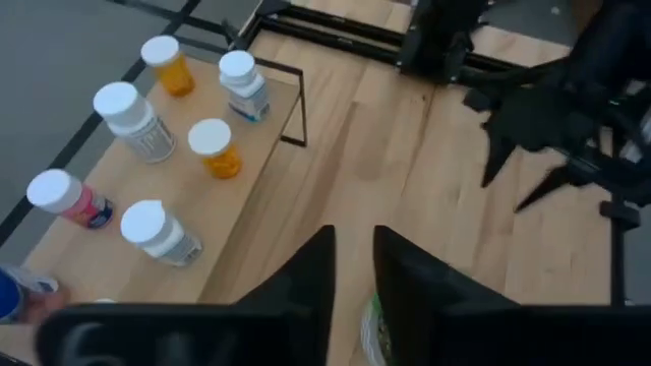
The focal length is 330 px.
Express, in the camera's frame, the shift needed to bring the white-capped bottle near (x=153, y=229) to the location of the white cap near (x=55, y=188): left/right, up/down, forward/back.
left by 100 mm, then up by 35 mm, then forward by 17 mm
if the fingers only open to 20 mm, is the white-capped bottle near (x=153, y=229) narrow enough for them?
no
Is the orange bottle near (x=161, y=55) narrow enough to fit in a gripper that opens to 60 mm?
yes
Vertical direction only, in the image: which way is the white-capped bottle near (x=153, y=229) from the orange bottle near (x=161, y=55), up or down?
down
